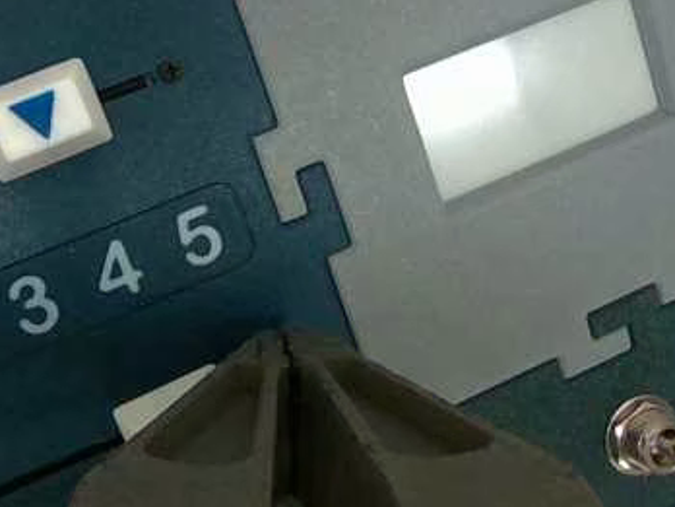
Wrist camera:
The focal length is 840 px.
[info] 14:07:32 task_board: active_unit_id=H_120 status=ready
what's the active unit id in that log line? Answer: the active unit id is H_120.
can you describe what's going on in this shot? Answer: a dark gripper with its jaws closed is hovering over a panel that's part dark blue-green and part grey. the blue side has printed numbers and a white piece with a blue triangle, while the grey side has a pale rectangular window. there's also a shiny metal connector or nut near the lower right.
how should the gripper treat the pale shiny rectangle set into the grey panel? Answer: gently, without pressing or scratching it
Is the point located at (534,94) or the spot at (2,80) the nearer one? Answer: spot at (2,80)
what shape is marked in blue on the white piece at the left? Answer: triangle
